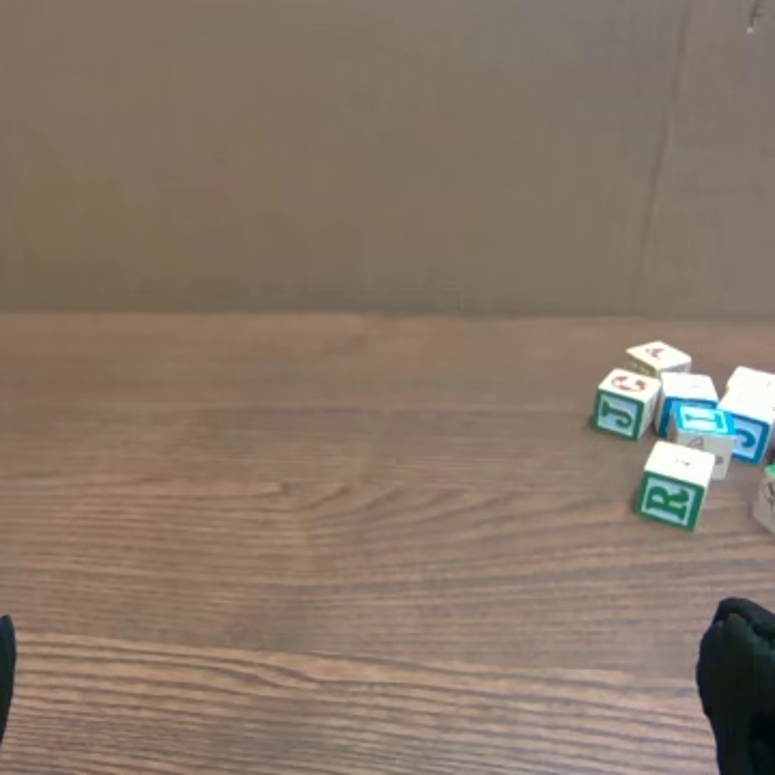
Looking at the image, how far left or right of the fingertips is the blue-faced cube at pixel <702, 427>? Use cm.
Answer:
20.6cm to the right
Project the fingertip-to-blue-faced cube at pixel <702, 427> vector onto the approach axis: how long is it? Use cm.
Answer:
approx. 26.4cm
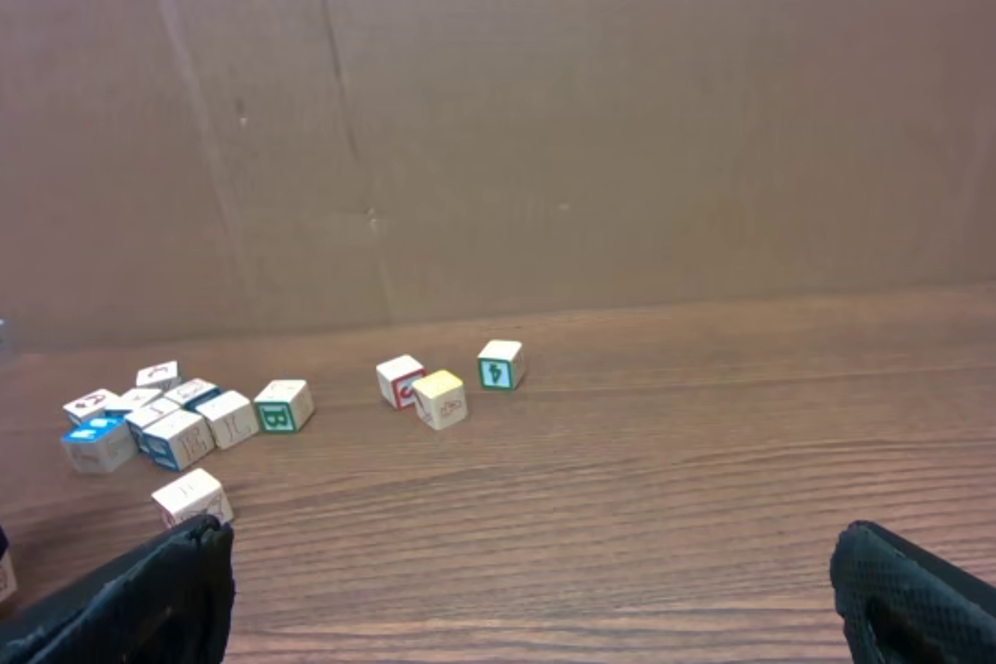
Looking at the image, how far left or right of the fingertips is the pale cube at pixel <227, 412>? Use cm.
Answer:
24.3cm to the left
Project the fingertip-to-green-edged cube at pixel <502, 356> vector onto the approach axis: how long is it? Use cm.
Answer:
approx. 36.5cm
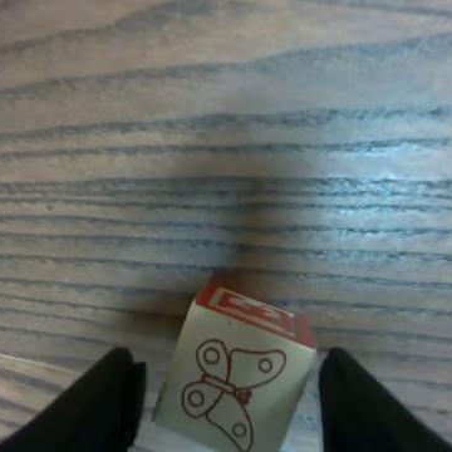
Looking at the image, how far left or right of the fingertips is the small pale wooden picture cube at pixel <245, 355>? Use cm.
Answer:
0.7cm to the right
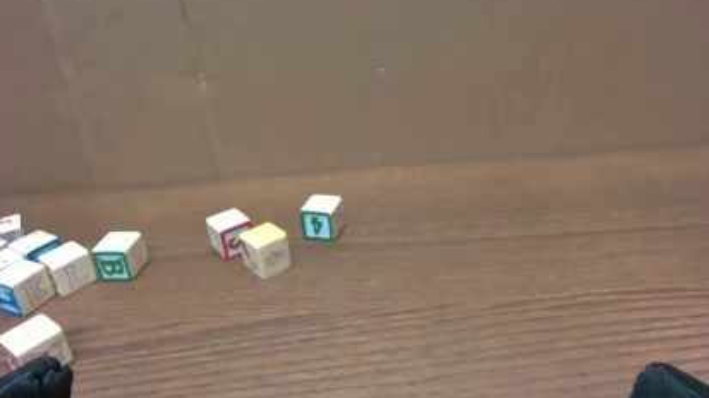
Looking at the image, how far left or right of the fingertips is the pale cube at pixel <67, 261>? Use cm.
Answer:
24.4cm to the left
